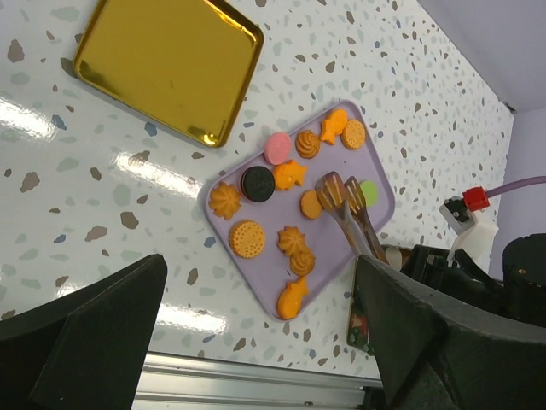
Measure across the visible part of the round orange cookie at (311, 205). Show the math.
Actual size ~ 4.2 cm
Opposite edges: (311, 190), (311, 219)
Size in pixels = 219 - 190 = 29 px
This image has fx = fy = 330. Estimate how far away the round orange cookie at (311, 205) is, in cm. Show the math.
Depth = focal length * actual size / size in pixels = 330 * 4.2 / 29 = 47.8 cm
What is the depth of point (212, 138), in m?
0.40
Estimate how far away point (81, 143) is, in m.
0.33
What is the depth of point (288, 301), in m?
0.44
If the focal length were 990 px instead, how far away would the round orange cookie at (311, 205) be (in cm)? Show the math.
Depth = focal length * actual size / size in pixels = 990 * 4.2 / 29 = 143.4 cm
